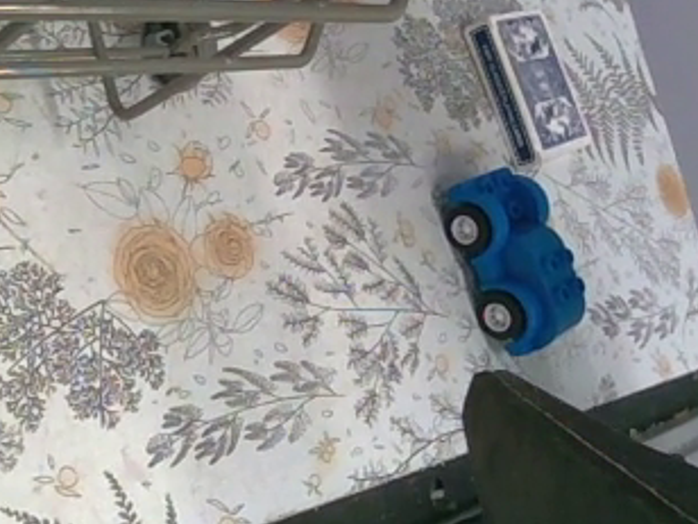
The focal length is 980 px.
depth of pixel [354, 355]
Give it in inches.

approximately 17.9 inches

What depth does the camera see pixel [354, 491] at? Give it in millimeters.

approximately 432 millimeters

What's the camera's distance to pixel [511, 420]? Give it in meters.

approximately 0.135 meters

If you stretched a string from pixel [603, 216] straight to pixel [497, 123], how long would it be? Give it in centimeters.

approximately 10.9 centimeters

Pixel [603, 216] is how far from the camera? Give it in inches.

approximately 25.6 inches

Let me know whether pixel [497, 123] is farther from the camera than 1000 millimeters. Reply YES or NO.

NO

